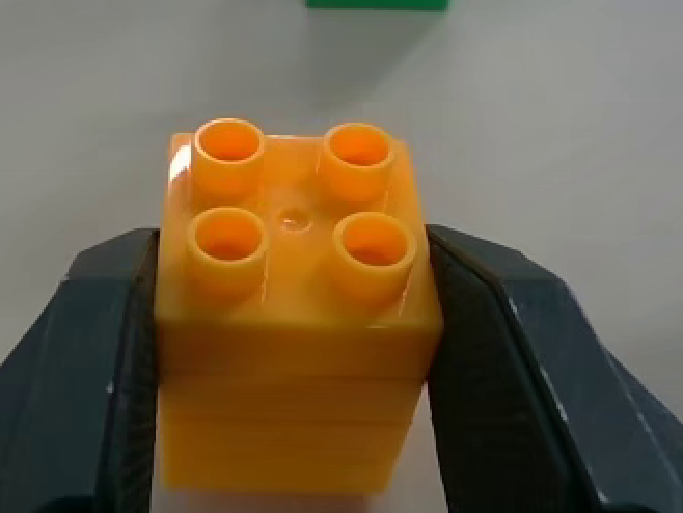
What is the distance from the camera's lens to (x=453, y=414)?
89mm

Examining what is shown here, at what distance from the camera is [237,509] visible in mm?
101

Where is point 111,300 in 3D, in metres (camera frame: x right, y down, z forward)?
(-0.022, 0.004, 0.076)

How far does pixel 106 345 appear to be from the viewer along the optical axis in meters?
0.070

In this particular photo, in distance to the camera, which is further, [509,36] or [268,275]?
[509,36]

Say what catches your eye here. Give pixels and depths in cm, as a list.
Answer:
- orange-yellow brick [293, 306]: 8.7 cm

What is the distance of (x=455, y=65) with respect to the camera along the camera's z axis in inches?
6.56

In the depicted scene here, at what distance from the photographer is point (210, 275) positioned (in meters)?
0.083

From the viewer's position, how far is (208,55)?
0.167 meters

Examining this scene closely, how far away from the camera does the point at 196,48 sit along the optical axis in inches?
6.63

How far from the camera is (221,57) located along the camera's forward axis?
167mm

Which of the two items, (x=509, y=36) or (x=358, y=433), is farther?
(x=509, y=36)

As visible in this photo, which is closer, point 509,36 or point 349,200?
point 349,200

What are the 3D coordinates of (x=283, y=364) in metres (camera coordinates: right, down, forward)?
(-0.007, 0.012, 0.091)

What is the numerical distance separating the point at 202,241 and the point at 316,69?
0.087 m

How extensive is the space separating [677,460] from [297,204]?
4.8 centimetres
